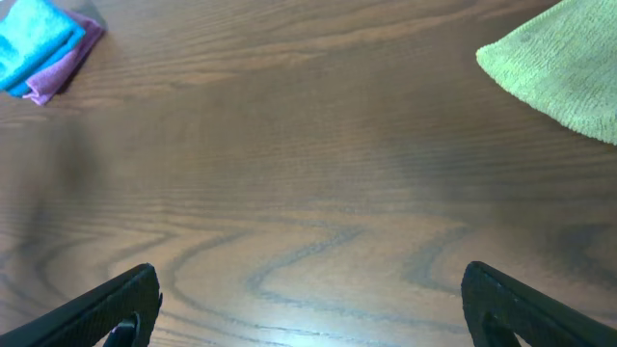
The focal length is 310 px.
Ignoring left-right and up-down, how far ahead of the fingers along the gripper's pointing direction is the lime-green cloth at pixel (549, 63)?
Approximately 16.2 cm.
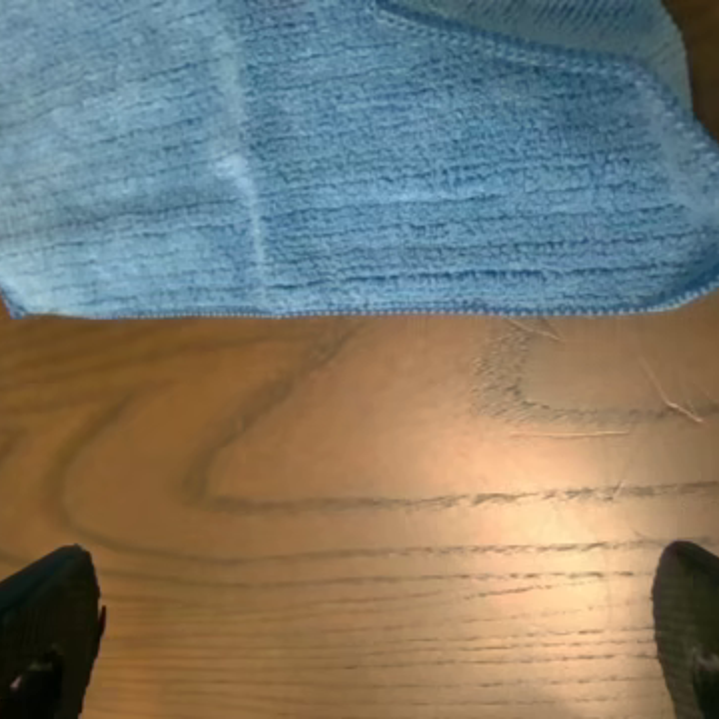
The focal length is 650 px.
Ignoring left-right and up-down, how far ahead of the fingers along the gripper's pointing direction is the sky-blue cloth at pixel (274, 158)?
Approximately 13.7 cm.
